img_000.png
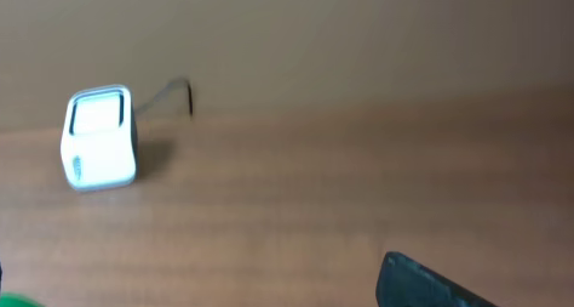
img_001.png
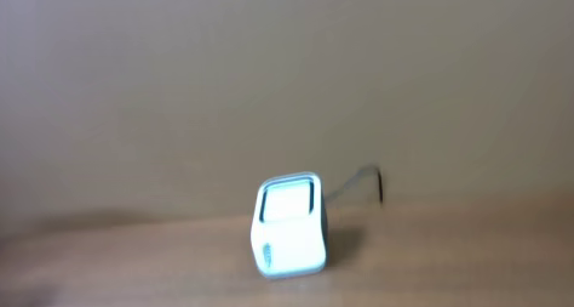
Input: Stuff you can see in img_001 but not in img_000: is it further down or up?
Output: up
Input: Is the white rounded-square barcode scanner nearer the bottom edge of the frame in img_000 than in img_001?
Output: no
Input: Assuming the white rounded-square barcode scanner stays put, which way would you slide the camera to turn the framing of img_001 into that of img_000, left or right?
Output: right
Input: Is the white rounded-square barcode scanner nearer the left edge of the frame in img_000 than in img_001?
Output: yes
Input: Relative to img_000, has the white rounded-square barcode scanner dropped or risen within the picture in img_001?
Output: dropped
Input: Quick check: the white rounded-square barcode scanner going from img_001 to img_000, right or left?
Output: left
